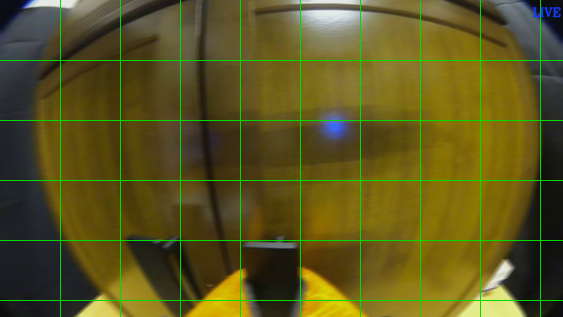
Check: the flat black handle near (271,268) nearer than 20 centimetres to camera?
Yes
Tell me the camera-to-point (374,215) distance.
12.3 centimetres or so.
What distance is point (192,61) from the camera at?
About 11.6 centimetres from the camera.
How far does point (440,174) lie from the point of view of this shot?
11.1 centimetres from the camera.
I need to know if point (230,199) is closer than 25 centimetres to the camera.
Yes
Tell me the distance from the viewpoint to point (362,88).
Maybe 10.9 centimetres.
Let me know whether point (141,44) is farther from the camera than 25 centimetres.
No
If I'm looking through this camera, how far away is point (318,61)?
It's 11.0 centimetres away.
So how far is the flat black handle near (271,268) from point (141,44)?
Roughly 19.2 centimetres in a straight line.
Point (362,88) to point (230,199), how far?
My estimate is 10.8 centimetres.
